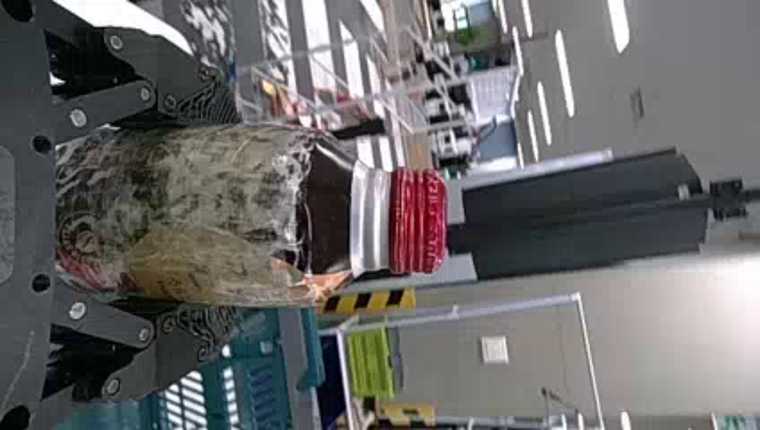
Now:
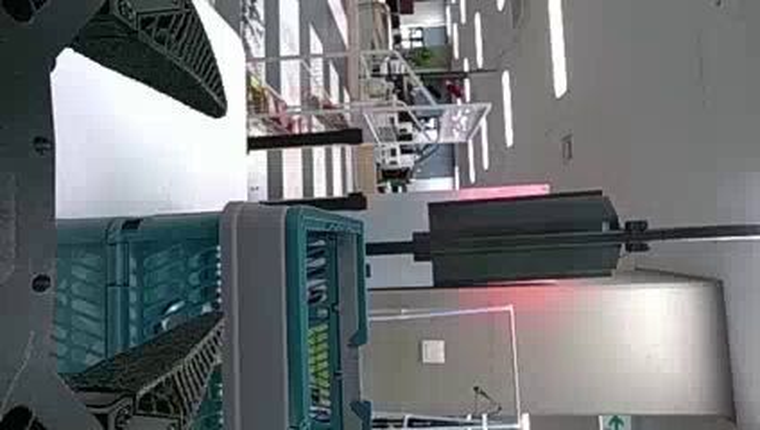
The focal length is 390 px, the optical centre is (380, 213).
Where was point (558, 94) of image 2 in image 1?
[620, 47]
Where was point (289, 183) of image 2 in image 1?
hidden
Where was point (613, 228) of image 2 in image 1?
[695, 192]
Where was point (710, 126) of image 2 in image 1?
out of view
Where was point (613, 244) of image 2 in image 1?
[697, 212]
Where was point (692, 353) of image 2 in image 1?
out of view
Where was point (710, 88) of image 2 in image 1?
out of view
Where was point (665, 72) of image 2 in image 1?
out of view
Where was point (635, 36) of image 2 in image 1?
out of view
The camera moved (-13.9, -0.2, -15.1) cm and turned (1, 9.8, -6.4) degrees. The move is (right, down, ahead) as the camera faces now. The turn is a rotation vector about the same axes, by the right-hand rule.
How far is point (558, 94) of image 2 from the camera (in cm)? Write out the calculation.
Same point in image 1: (620, 47)
Lens distortion: small
Without the rotation = (620, 47) rotated by (-1, -9.8, 6.4) degrees = (550, 90)
Shift in x = 550 - 558 = -8 px, too small to triangulate
Depth by eye ≈ 424.9 cm
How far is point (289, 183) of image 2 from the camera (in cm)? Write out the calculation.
Same point in image 1: hidden, so can't triangulate
Depth by eye ≈ 342.7 cm
